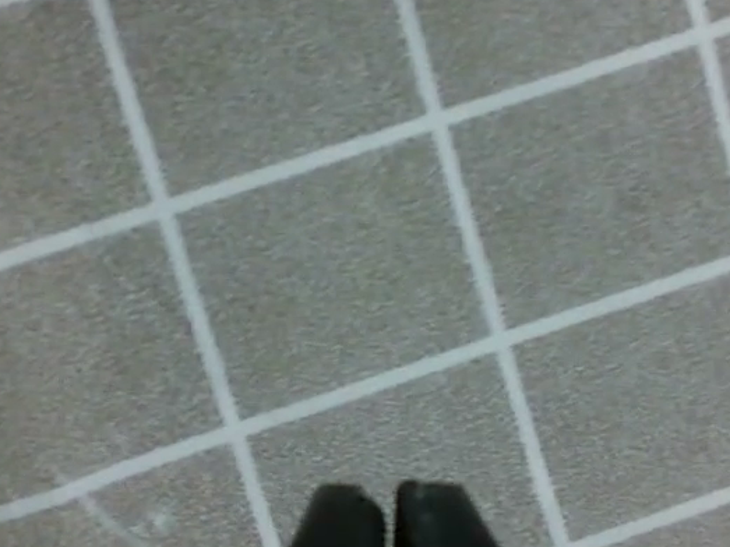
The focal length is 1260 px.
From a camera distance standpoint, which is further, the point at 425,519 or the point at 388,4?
the point at 388,4

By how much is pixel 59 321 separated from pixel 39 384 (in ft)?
0.036

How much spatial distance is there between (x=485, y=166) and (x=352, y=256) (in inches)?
1.09

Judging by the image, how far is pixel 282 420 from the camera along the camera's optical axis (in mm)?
217

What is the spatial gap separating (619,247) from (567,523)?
0.165ft

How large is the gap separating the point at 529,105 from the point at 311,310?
0.052 m

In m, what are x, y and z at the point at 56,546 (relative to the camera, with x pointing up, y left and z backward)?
(-0.046, 0.052, -0.214)

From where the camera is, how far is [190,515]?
216mm

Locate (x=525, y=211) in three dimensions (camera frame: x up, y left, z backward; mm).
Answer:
(11, -28, -219)

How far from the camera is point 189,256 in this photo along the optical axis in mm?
212

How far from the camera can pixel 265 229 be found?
213 mm

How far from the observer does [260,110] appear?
0.693 ft

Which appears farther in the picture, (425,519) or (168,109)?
(168,109)

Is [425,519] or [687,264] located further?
[687,264]

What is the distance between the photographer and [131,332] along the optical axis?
0.696 ft

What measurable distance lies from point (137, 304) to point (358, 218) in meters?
0.040

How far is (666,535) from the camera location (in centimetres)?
22.8

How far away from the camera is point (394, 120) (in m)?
0.215

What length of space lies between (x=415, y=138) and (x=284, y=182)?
0.93 inches

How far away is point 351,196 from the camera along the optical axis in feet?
0.704

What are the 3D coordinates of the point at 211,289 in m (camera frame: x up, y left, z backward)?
(-0.003, 0.026, -0.213)
